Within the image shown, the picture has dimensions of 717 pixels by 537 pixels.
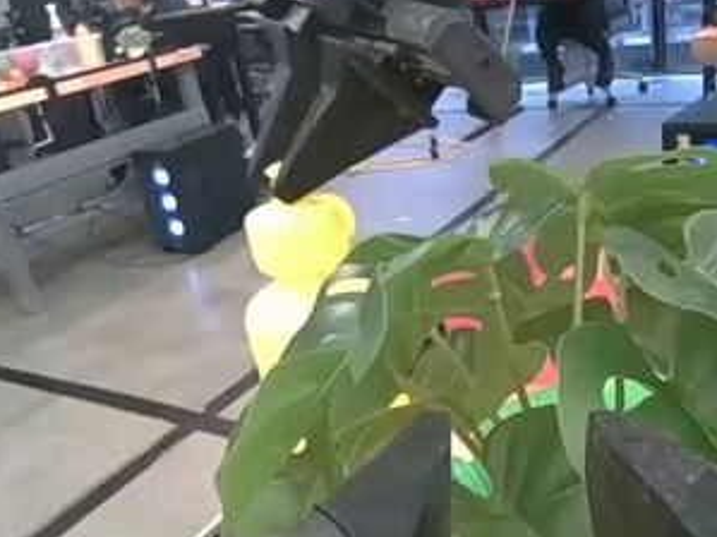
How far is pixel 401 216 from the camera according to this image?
3602mm

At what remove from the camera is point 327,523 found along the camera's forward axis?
0.234ft

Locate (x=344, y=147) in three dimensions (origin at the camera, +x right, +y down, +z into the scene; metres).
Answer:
(-0.005, -0.055, 0.360)

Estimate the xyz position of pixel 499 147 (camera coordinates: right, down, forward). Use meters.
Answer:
(0.771, -0.648, 4.162)

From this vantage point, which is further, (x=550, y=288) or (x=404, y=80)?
(x=404, y=80)

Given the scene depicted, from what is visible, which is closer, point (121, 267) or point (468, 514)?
point (468, 514)

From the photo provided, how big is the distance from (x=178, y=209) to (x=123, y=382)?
114.4cm

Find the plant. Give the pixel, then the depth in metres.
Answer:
(646, 351), 0.158 metres

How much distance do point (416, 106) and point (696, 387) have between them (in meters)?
0.227

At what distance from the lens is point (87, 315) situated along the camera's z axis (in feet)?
10.874

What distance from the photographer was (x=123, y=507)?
1.993 m

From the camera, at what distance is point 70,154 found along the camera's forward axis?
3.466 m

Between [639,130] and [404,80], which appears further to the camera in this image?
[639,130]

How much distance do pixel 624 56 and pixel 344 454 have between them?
14.286 feet

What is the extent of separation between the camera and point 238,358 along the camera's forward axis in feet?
8.712

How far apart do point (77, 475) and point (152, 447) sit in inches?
7.93

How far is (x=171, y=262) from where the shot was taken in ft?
12.225

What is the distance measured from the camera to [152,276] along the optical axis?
11.707 ft
